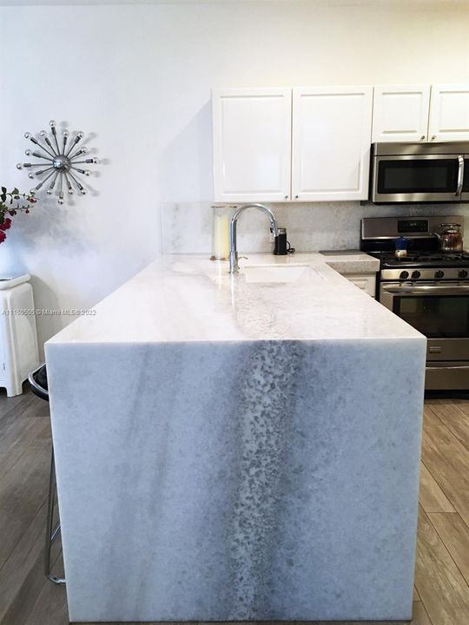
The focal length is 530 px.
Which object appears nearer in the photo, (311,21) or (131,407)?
(131,407)

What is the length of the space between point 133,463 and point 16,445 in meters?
1.64

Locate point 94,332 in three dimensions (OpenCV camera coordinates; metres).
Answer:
(-0.43, 0.06, 1.64)

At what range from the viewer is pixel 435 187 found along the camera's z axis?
3.64 m

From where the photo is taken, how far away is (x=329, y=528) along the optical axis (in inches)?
64.0

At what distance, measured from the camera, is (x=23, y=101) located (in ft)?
12.4

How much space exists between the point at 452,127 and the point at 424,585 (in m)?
2.91

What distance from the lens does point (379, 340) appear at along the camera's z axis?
4.92ft

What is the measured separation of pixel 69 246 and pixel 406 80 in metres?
2.75

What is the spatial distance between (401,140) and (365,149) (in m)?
0.25

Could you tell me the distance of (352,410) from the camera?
1.55 metres

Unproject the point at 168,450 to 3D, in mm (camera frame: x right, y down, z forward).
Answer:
(-200, 416, 1587)

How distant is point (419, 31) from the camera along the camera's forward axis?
374cm

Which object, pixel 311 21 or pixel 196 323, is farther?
pixel 311 21

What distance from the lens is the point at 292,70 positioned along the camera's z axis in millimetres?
3773

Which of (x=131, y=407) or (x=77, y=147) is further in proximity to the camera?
(x=77, y=147)

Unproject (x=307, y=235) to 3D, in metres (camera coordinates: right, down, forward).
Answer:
(0.56, -0.59, 4.05)

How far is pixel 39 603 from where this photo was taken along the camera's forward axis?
1.77 meters

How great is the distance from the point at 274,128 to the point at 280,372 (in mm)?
2452

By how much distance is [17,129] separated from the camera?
3.83 meters

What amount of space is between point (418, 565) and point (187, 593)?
86 centimetres
